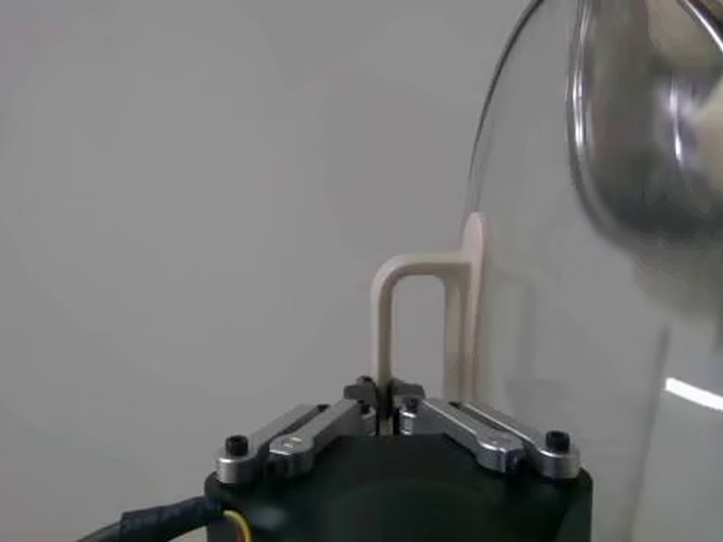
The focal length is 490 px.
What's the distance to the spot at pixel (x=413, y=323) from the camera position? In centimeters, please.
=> 58.9 centimeters.
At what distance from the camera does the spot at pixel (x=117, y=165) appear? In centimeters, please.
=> Maybe 56.8 centimeters.
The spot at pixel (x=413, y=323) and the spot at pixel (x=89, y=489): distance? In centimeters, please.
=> Looks like 50.0 centimeters.
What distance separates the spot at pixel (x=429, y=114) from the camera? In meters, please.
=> 0.543 meters, roughly.
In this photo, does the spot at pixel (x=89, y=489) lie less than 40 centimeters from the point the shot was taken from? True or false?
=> false
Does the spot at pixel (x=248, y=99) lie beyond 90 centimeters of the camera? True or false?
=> false
